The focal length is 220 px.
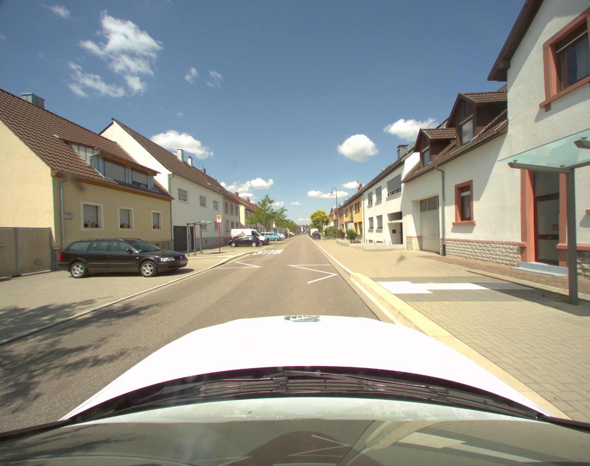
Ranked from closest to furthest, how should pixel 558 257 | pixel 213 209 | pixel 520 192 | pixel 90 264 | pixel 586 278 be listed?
pixel 586 278 < pixel 558 257 < pixel 520 192 < pixel 90 264 < pixel 213 209

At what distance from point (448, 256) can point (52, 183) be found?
1982 cm

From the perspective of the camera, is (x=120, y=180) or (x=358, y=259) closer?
(x=358, y=259)

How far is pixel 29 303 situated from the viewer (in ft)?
17.6

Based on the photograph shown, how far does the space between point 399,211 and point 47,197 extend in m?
21.4

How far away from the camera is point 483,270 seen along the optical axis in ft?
24.3

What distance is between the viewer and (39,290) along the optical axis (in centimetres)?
664

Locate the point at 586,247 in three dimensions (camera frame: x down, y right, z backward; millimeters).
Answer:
(397, 7352, -5641)

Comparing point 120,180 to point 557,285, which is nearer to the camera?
point 557,285

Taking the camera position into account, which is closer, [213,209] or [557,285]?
[557,285]

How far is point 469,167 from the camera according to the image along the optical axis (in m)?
9.79

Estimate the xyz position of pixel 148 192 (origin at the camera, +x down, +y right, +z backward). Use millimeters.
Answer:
(-2926, -11431, -16743)

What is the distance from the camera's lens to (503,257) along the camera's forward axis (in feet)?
26.6

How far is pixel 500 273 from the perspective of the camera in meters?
6.89

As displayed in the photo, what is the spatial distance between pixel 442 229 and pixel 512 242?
13.6 ft

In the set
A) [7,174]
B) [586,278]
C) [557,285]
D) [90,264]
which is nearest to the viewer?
[557,285]

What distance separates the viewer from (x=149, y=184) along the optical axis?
18056mm

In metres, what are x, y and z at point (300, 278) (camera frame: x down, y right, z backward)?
(1.56, 0.04, -7.51)

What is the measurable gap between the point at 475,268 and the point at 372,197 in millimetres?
17858

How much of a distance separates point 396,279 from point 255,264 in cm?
723

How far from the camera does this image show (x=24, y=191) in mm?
10705

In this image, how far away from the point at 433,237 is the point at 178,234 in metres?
21.9

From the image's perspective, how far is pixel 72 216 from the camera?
11481 millimetres
